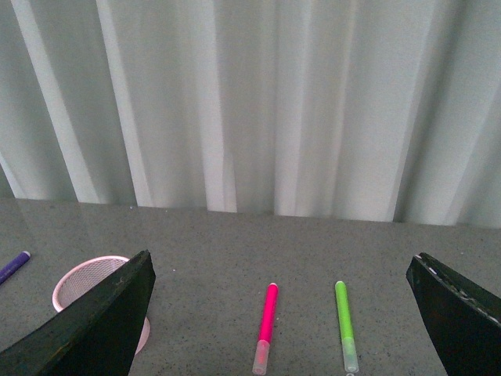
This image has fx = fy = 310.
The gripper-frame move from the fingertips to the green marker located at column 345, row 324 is 11.5 centimetres right, 28.2 centimetres down and 18.7 centimetres forward.
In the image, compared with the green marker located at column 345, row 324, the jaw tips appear higher.
